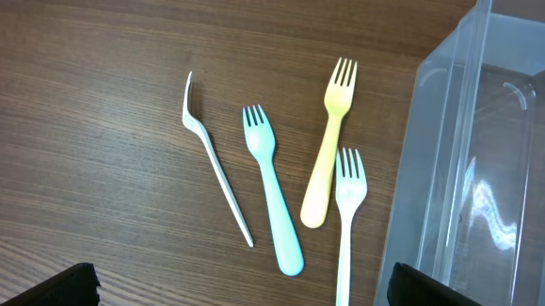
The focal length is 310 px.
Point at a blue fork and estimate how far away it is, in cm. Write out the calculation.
Location: (257, 126)
Edge pixels: (252, 106), (294, 275)
Size in pixels = sqrt((294 - 252)^2 + (275 - 106)^2) = 174 px
Physical size ≈ 15.6 cm
Distance = focal length * physical size / size in pixels = 310 * 15.6 / 174 = 27.8 cm
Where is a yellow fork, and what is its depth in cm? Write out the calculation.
Location: (341, 88)
Edge pixels: (311, 227), (346, 59)
Size in pixels = sqrt((346 - 311)^2 + (227 - 59)^2) = 172 px
Physical size ≈ 16.5 cm
Distance = focal length * physical size / size in pixels = 310 * 16.5 / 172 = 29.7 cm
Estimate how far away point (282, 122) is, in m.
0.288
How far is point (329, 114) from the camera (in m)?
0.282
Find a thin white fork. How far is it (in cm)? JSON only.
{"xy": [351, 182], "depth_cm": 26.5}
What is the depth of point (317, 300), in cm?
26.2
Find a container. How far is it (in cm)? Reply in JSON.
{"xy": [466, 227], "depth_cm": 26.9}
